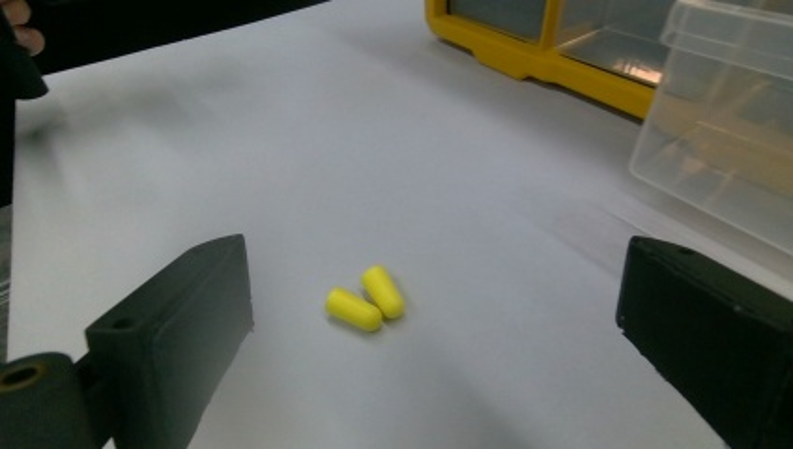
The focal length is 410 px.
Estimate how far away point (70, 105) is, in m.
0.360
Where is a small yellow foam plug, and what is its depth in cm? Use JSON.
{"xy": [374, 279], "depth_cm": 18.2}
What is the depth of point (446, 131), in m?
0.280
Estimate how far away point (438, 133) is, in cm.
28.0
